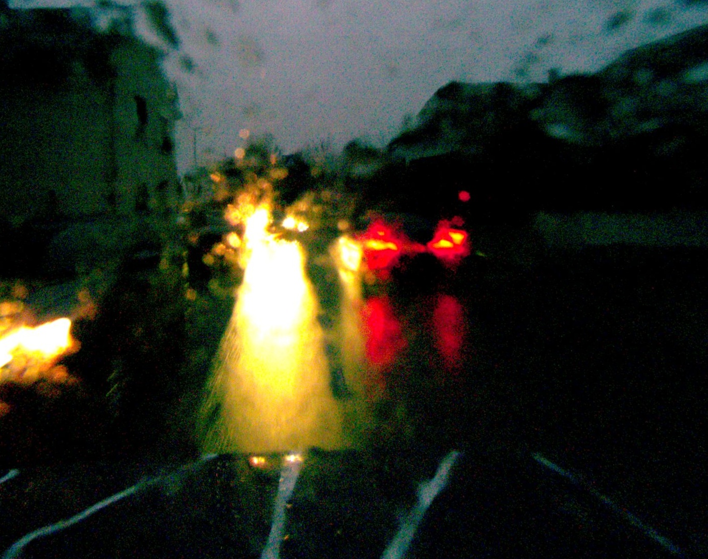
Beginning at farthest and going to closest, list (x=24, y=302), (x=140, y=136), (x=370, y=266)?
(x=140, y=136)
(x=370, y=266)
(x=24, y=302)

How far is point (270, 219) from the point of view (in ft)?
77.3

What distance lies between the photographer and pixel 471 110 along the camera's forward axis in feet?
105

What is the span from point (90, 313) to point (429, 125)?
33680mm

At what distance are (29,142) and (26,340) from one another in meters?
12.0

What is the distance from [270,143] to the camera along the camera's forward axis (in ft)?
201

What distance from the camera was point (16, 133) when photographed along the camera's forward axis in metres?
11.9

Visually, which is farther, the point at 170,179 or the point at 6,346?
the point at 170,179

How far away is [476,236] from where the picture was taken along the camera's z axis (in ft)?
46.9

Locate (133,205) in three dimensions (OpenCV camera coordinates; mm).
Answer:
(-6668, -2190, 13313)

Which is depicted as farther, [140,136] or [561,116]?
[561,116]

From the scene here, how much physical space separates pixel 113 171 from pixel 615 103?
2084cm

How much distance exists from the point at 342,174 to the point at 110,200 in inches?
1411

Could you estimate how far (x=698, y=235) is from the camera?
1082 centimetres

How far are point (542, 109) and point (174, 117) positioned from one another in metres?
25.7

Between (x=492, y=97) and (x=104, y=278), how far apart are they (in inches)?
1360

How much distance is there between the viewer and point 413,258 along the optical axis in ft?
27.6

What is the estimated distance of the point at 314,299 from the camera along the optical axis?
8.98 m

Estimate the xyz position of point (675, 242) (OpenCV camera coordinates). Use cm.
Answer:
(669, -85, 1083)

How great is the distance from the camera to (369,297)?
30.3 feet

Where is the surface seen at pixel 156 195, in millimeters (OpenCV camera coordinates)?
(-7143, -2975, 15999)

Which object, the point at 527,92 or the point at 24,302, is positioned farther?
the point at 527,92

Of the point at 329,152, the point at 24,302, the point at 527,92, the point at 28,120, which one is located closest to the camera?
the point at 24,302
